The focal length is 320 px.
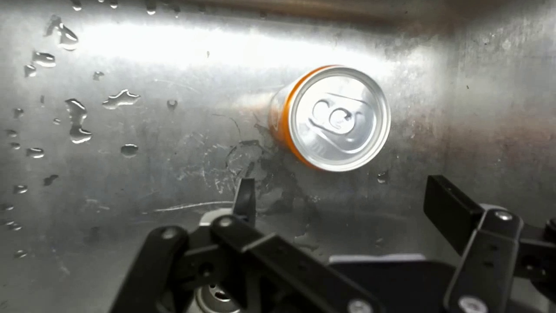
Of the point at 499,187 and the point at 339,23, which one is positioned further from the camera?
the point at 339,23

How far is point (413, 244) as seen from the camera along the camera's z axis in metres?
0.280

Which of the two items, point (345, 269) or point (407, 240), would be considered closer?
point (345, 269)

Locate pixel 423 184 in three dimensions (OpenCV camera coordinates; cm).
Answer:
(12.3, 2.4, 27.4)

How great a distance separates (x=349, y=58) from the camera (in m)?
0.253

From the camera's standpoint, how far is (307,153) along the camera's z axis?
0.524 ft

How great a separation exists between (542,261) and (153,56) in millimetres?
248

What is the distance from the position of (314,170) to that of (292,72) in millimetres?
81

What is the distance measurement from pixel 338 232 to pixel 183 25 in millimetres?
207

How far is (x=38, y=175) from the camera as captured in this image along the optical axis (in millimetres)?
232

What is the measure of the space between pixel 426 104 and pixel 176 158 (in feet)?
0.670

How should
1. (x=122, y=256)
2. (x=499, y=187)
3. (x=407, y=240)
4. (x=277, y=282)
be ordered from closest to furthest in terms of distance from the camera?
(x=277, y=282), (x=499, y=187), (x=122, y=256), (x=407, y=240)

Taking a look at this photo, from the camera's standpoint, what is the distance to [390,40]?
0.254 m

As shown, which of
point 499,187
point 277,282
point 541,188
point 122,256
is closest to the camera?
point 277,282

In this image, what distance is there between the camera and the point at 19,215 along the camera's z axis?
23.2cm

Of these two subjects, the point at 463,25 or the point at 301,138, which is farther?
the point at 463,25

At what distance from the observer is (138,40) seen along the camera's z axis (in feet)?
0.757

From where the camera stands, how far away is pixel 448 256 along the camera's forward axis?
267mm

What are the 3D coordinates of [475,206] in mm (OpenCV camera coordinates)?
(78, 20, 127)

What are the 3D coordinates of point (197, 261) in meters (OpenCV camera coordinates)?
(-0.029, 0.037, 0.112)

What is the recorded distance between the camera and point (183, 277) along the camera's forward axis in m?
0.112

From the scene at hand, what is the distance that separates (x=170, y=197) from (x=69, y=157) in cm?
7.8

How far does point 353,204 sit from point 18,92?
26.5 centimetres
